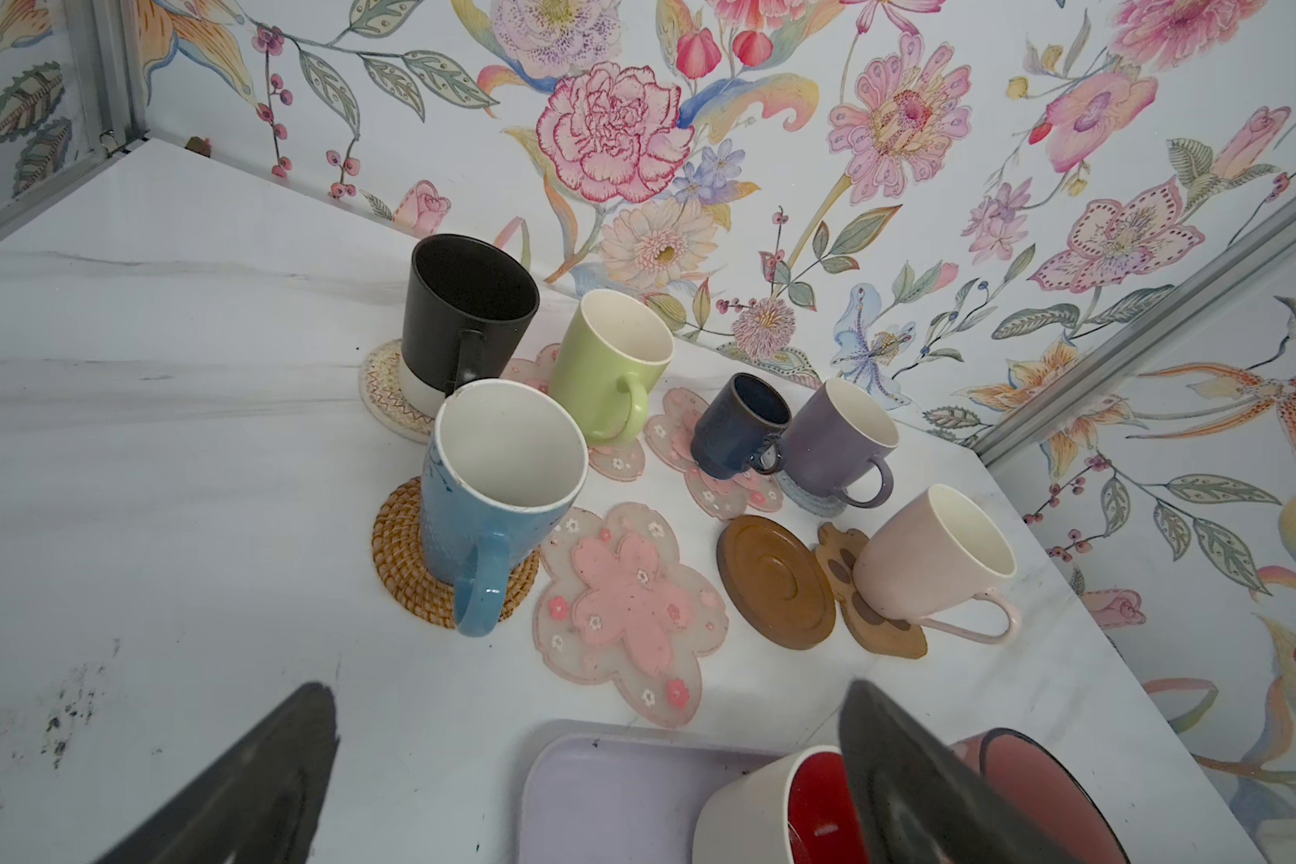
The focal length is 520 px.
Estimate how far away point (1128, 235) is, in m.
0.639
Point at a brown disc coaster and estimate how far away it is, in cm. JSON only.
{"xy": [774, 580], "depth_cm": 43.7}
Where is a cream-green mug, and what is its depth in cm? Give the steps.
Location: (613, 360)
Endpoints: (559, 349), (653, 388)
Apparent size = √((653 - 559)² + (388 - 349)²) = 102 px
True size ≈ 7.7 cm
Depth = focal length × true size / apparent size = 520 × 7.7 / 102 = 39.3 cm
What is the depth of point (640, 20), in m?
0.485
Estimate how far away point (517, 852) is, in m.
0.242
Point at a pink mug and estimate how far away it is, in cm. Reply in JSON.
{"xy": [939, 557], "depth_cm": 40.6}
